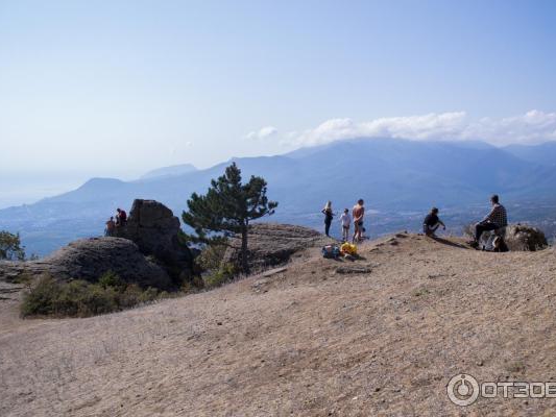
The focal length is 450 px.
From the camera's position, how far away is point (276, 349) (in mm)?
7631

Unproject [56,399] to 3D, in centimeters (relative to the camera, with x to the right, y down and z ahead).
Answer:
(-377, 327, 775)

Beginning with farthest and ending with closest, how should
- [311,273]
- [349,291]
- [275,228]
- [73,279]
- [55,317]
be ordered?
[275,228]
[73,279]
[55,317]
[311,273]
[349,291]

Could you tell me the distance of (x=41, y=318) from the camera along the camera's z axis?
15614mm

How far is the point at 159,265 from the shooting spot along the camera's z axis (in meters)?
25.8

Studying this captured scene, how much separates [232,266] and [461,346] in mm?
17529

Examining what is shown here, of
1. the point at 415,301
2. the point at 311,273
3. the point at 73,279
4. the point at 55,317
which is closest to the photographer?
the point at 415,301

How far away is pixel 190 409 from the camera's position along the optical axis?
6.13 metres

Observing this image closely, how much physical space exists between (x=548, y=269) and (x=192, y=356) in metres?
6.90

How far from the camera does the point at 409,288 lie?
31.0 ft

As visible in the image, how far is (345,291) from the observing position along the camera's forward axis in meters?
10.6

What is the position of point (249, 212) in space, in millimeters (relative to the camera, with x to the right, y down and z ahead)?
(-1479, 200, 23689)

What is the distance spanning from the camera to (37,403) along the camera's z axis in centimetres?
776

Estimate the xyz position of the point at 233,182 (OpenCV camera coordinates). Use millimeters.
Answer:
(-2368, -1346, 23807)

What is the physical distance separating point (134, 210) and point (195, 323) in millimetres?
19091

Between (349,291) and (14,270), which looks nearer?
(349,291)

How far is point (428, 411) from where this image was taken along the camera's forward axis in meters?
4.55

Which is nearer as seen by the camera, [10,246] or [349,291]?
[349,291]

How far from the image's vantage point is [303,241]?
22.3 m

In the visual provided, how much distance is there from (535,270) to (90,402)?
8.37 metres

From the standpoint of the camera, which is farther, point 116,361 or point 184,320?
point 184,320

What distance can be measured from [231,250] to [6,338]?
491 inches

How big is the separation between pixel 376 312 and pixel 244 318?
3.15m
